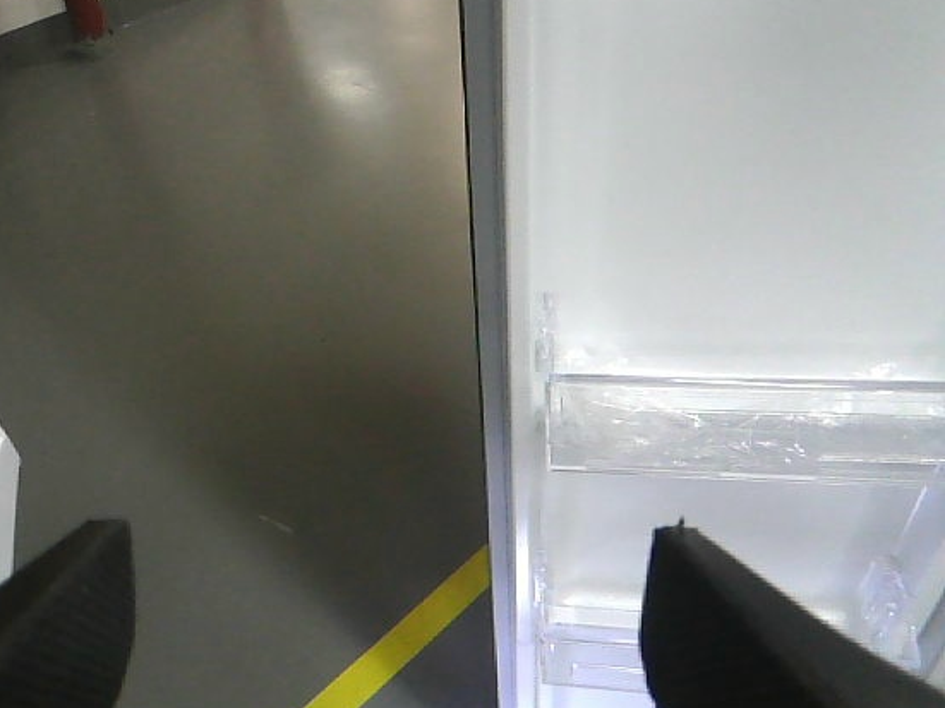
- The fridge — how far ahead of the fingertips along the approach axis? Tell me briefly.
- 37.2 centimeters.
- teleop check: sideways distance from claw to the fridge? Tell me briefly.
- Looks like 17.6 centimeters right.
